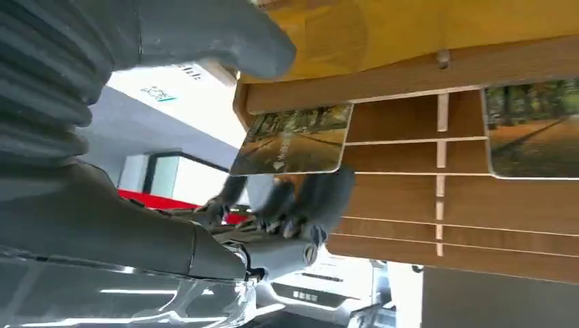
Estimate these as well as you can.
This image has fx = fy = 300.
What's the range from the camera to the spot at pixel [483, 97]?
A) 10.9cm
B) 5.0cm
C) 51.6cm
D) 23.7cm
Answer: A
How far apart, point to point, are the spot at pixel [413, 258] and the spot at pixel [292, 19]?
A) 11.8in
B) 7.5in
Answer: B
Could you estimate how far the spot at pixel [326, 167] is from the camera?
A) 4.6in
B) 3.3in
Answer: A
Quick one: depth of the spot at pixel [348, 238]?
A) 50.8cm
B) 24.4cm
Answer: B
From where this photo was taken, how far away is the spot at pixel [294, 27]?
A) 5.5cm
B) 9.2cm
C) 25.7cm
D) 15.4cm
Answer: D
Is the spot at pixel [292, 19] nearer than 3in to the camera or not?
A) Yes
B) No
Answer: B
